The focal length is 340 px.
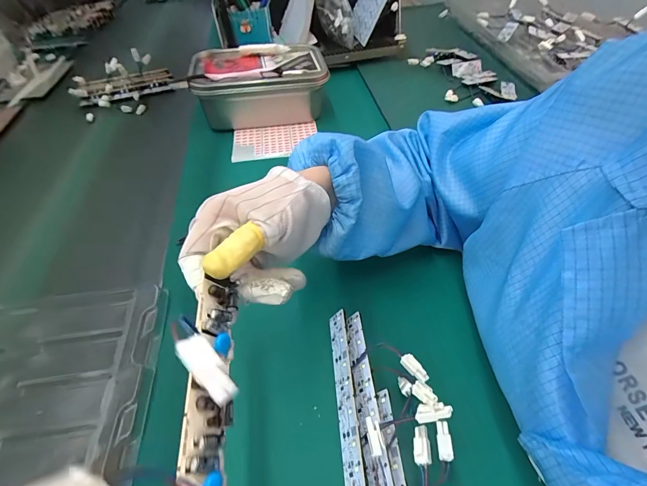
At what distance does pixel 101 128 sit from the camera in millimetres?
681

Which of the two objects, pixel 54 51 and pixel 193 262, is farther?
pixel 54 51

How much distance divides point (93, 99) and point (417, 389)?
842 millimetres

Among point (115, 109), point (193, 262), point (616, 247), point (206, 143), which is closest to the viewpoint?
point (616, 247)

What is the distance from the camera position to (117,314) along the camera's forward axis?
14.44 inches

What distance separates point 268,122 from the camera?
25.41 inches

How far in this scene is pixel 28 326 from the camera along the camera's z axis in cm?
36.4

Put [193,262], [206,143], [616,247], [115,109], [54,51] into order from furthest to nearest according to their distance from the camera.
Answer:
1. [54,51]
2. [115,109]
3. [206,143]
4. [193,262]
5. [616,247]

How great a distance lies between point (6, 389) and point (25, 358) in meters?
0.029

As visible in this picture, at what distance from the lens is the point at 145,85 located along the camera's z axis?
766 millimetres

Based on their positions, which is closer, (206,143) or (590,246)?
(590,246)

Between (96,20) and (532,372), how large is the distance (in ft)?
4.898

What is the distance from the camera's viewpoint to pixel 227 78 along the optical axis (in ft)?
1.850

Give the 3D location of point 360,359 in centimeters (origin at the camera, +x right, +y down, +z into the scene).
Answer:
(3.4, 10.8, 31.7)

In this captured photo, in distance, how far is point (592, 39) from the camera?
70.2 cm

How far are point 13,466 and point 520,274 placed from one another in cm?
43.0

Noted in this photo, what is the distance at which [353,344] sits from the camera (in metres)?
0.332

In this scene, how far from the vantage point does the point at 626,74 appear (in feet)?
0.678

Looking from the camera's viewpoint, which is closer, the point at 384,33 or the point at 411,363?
the point at 411,363

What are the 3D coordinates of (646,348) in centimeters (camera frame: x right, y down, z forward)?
(17.0, 5.5, 18.0)

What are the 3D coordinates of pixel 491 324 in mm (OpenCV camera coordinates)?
(139, 67, 282)

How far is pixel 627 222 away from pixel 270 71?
55.0 centimetres

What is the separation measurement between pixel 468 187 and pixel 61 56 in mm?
1120
